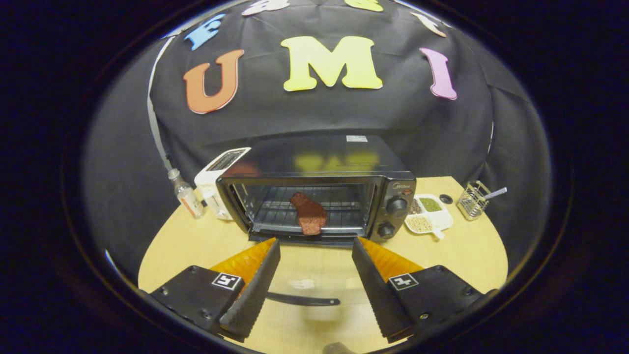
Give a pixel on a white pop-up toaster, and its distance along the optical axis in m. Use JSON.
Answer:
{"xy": [208, 190], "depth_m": 0.324}

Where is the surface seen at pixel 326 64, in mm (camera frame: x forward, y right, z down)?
(417, 27, -469)

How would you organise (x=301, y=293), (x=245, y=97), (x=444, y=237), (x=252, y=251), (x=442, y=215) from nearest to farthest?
(x=252, y=251) < (x=301, y=293) < (x=444, y=237) < (x=442, y=215) < (x=245, y=97)

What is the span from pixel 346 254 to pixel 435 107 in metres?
0.695

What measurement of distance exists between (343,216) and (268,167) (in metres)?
0.199

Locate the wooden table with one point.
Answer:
(472, 251)

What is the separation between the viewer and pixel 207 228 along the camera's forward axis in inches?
14.36

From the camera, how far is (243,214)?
0.298 m

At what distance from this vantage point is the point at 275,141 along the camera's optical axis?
41.4cm

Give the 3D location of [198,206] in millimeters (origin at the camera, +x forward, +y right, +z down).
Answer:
(401, -396, 103)

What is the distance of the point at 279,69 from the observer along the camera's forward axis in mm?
424

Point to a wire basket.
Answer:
[472,199]

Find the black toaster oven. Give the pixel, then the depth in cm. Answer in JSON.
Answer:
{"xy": [324, 169], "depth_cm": 24.2}

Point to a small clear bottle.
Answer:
(185,194)

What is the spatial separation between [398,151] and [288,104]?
0.466 metres

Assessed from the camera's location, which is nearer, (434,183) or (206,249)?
(206,249)

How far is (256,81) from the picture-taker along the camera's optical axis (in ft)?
1.446

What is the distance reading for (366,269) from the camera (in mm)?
97

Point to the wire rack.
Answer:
(275, 208)

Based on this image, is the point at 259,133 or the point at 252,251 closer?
the point at 252,251

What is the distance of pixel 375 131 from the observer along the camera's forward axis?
53.0 cm

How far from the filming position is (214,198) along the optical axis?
1.115ft

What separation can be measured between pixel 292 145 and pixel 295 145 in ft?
0.033
